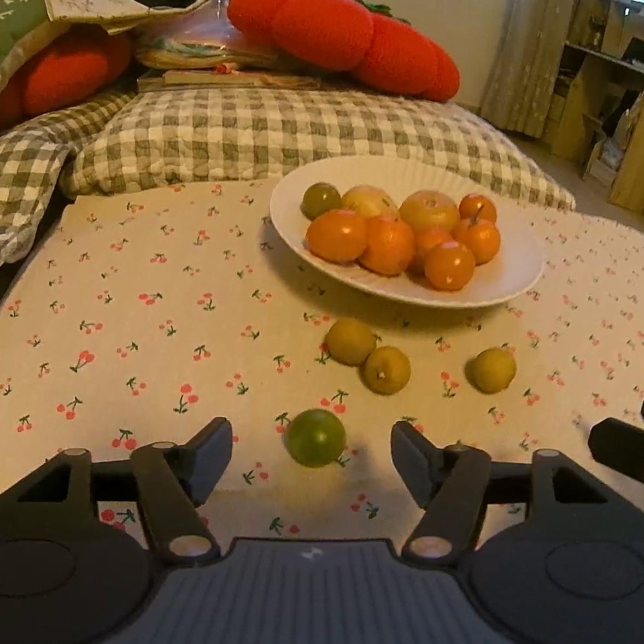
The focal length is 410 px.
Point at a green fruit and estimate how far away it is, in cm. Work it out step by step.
Location: (316, 437)
Endpoints: (286, 449), (344, 426)
Size in pixels = √((344 - 286)² + (449 - 426)²) = 62 px
Real size ≈ 2.9 cm
Distance from the camera = focal length · real size / size in pixels = 410 · 2.9 / 62 = 19.2 cm
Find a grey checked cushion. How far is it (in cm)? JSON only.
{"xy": [269, 130], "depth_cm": 37.1}
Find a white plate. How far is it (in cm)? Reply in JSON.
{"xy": [515, 283], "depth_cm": 24.6}
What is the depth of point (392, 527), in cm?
17.1
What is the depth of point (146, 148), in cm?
34.5
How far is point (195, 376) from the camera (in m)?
0.223
